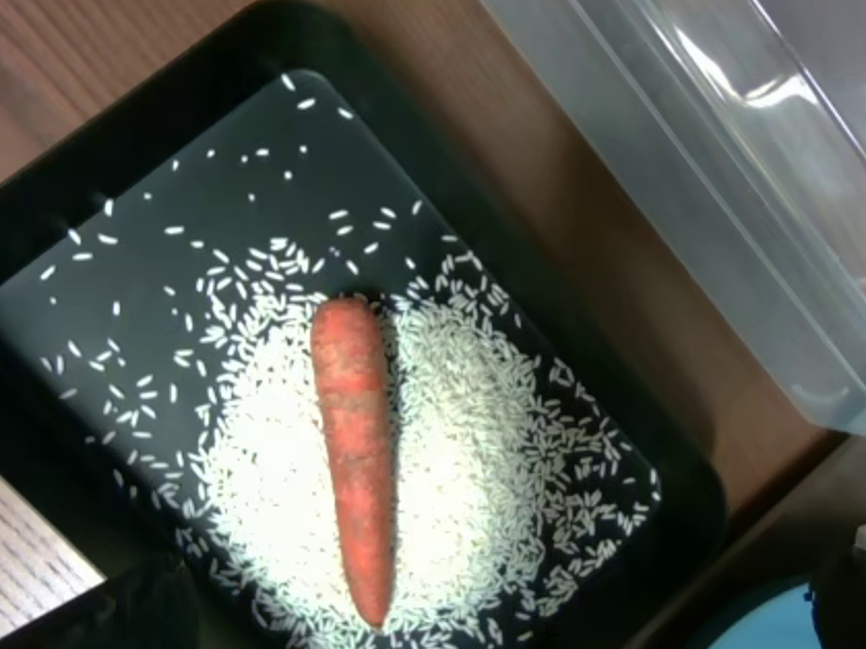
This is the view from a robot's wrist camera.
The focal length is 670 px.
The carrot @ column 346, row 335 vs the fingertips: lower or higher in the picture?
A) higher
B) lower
A
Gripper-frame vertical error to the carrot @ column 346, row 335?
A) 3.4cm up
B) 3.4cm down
B
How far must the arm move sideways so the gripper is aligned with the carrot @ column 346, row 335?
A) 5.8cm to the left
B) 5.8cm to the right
A
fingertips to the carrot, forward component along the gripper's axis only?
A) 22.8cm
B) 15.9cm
B
